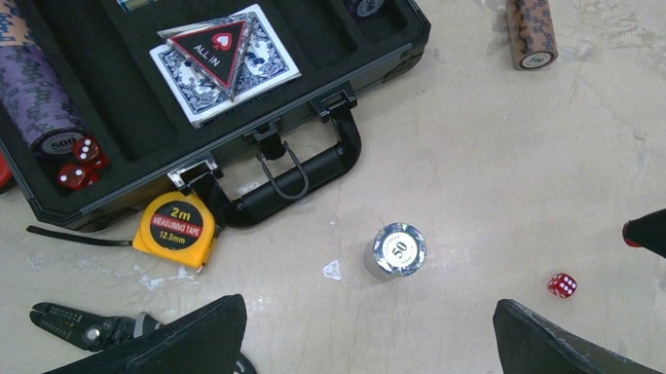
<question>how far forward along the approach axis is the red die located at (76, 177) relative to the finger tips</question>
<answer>The axial distance from the jaws to the red die located at (76, 177) is 5.9in.</answer>
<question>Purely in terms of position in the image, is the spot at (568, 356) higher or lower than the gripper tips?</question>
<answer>In the image, the spot at (568, 356) appears lower than the gripper tips.</answer>
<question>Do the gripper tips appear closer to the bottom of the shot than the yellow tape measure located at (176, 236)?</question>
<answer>Yes.</answer>
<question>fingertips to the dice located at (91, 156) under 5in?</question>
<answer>No.</answer>
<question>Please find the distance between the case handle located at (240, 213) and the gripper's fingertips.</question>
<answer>The case handle located at (240, 213) lies roughly 8.9in from the fingertips.</answer>
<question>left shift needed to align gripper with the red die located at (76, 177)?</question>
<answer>Yes.</answer>
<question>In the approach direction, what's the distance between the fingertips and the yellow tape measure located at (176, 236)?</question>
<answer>To be level with the yellow tape measure located at (176, 236), the gripper must still advance 5.5in.</answer>
